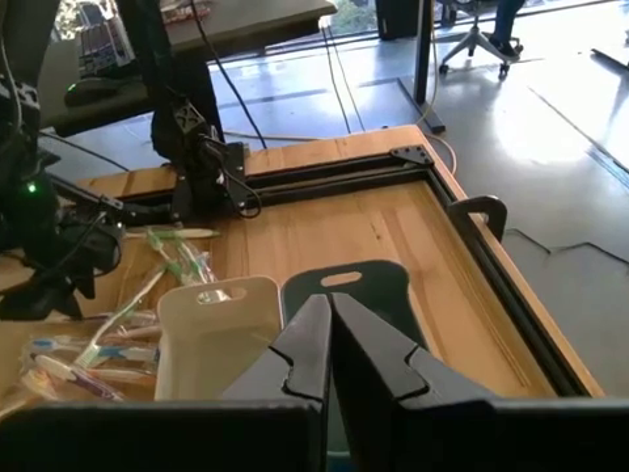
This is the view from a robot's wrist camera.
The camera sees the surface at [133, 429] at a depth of 0.1ft.
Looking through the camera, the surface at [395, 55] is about 10.5ft away.
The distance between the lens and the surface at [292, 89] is 9.7ft.
